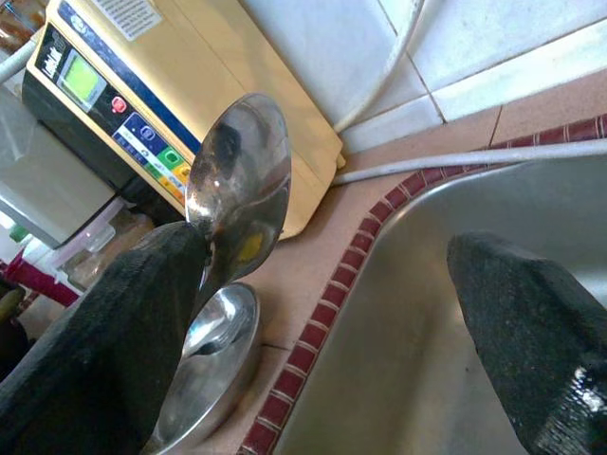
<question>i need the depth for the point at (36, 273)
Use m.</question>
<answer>About 0.627 meters.</answer>
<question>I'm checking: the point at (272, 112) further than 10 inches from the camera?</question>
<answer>No</answer>
